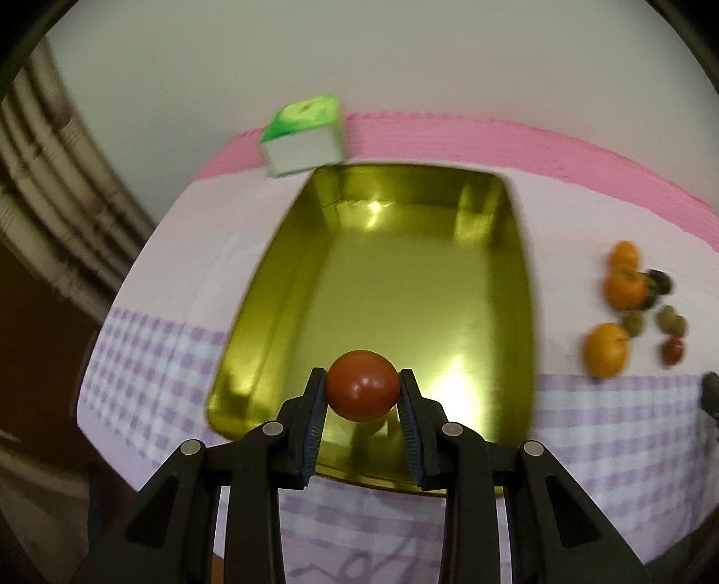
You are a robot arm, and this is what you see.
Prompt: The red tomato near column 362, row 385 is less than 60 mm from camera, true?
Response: no

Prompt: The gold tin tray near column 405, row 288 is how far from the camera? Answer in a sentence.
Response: The gold tin tray near column 405, row 288 appears at a camera distance of 212 mm.

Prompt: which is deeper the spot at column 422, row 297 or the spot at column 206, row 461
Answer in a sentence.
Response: Of the spot at column 422, row 297 and the spot at column 206, row 461, the more remote from the camera is the spot at column 422, row 297.

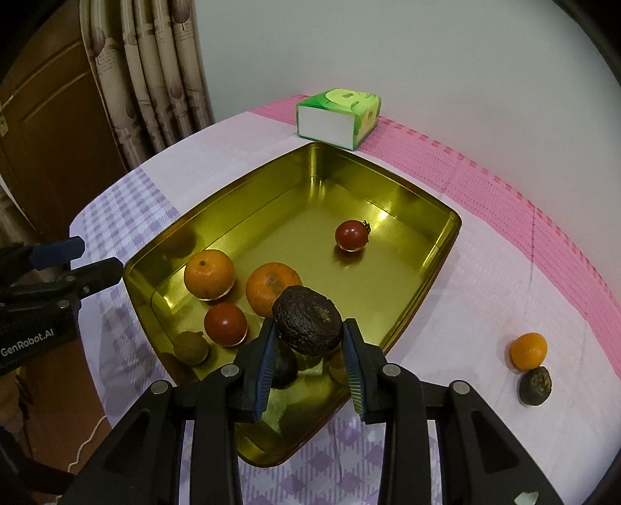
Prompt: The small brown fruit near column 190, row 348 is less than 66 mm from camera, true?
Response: no

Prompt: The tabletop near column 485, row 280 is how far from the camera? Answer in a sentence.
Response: The tabletop near column 485, row 280 appears at a camera distance of 198 mm.

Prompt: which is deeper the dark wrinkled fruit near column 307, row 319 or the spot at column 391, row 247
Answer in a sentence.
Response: Of the dark wrinkled fruit near column 307, row 319 and the spot at column 391, row 247, the more remote from the camera is the spot at column 391, row 247.

